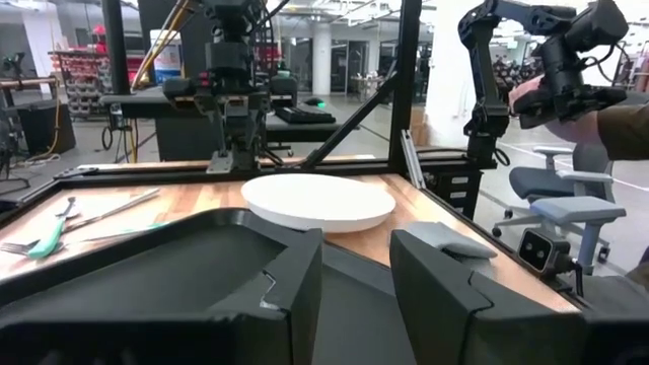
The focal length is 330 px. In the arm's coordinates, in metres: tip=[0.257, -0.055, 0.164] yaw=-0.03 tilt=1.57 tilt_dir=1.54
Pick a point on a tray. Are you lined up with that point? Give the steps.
Tray: pixel (160, 274)
Where the gripper would land if lowered straight down: below the image
Gap right in the image: about -0.216 m
Gap up in the image: about 0.250 m
Image right, in the arm's axes = (cos(yaw), sin(yaw)) = (cos(-0.03), sin(-0.03)) = (1.000, -0.030)
Image up, in the arm's axes = (-sin(yaw), cos(yaw)) = (0.030, 1.000)
Move = gap right * image right + gap up * image up = -0.216 * (1.000, -0.030) + 0.250 * (0.030, 1.000) = (-0.208, 0.256) m
New position = tip + move = (0.257, -0.055) + (-0.208, 0.256) = (0.049, 0.201) m
Length of the move = sqrt((-0.208)^2 + 0.256^2) = 0.330 m
Lined up (within 0.02 m)? 0.330 >= 0.02, so no
